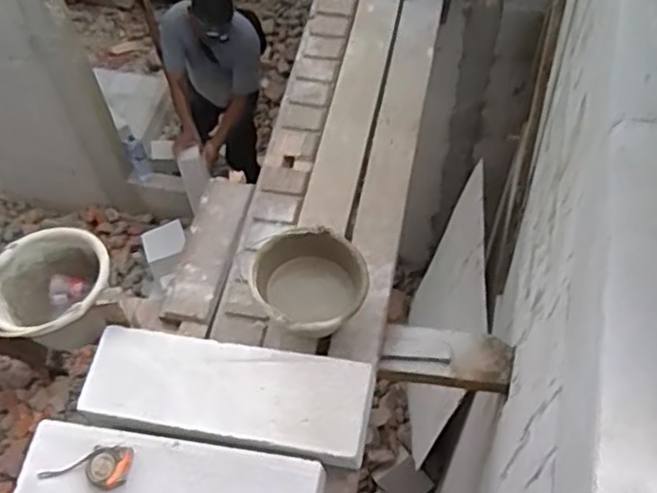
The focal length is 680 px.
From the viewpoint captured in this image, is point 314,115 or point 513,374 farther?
point 314,115

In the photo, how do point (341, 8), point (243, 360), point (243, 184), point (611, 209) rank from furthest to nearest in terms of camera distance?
1. point (341, 8)
2. point (243, 184)
3. point (243, 360)
4. point (611, 209)

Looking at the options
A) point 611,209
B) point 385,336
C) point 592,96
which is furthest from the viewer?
point 385,336

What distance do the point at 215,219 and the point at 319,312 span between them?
0.436m

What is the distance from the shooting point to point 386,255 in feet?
5.534

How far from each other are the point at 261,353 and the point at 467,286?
1369 millimetres

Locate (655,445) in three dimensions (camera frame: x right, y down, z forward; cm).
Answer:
(33.7, 20.7, 69.9)

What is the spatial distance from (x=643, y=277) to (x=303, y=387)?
0.762 metres

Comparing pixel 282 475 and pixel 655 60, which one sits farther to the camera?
pixel 282 475

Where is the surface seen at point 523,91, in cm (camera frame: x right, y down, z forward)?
(74.5, -59.3, 265.5)

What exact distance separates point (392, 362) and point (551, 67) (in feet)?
3.044

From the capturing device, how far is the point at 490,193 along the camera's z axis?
290.7 centimetres

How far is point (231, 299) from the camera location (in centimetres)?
168.3

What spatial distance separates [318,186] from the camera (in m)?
1.836

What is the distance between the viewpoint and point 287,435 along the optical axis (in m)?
1.338

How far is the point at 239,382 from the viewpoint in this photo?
1.420 m

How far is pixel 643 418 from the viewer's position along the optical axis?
0.718m

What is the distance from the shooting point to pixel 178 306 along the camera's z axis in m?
1.675

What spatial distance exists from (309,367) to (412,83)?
945 mm

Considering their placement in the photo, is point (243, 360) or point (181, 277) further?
point (181, 277)

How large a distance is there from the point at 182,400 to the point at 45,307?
1.690 feet

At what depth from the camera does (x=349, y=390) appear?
53.96 inches

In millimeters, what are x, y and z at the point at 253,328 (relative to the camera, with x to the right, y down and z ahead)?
(-184, 199, 1635)
